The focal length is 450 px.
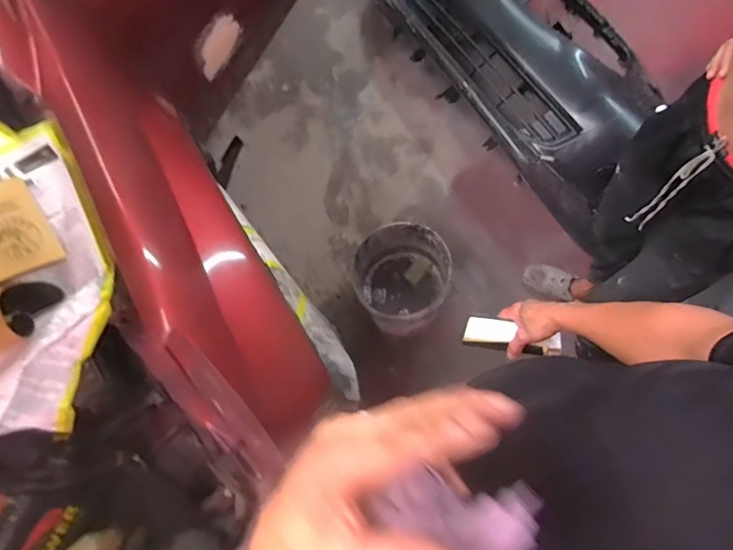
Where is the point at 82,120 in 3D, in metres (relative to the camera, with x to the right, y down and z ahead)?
(-0.406, -0.224, 0.688)

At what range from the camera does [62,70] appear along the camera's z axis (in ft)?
2.316

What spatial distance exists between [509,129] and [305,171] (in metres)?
0.779

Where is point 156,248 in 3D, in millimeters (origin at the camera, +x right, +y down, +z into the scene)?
(-291, -37, 658)

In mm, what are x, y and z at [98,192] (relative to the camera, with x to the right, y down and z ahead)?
(-367, -114, 657)

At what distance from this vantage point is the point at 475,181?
159.7 cm

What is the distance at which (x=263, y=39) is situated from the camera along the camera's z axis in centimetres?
145.8

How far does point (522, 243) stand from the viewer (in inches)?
59.59

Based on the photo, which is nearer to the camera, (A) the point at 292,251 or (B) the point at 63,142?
(B) the point at 63,142

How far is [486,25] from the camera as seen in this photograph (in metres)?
1.399

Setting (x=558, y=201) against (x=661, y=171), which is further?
(x=558, y=201)

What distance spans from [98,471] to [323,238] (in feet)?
3.441

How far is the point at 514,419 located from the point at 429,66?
1.702 m

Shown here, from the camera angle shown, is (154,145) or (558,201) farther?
(558,201)

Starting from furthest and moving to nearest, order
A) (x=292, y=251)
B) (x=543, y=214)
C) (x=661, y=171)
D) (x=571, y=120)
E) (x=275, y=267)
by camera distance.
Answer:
(x=292, y=251)
(x=543, y=214)
(x=571, y=120)
(x=275, y=267)
(x=661, y=171)

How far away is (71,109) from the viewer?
2.254 feet

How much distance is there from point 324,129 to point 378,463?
1701 mm

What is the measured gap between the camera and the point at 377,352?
1.517m

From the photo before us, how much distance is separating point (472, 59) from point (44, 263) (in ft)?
4.295

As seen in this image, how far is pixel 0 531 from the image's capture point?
1.957 feet

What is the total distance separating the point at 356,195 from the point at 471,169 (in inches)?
16.75

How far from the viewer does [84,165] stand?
66.8cm

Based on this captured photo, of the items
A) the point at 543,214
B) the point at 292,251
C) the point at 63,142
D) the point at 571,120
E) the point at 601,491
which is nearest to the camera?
the point at 601,491
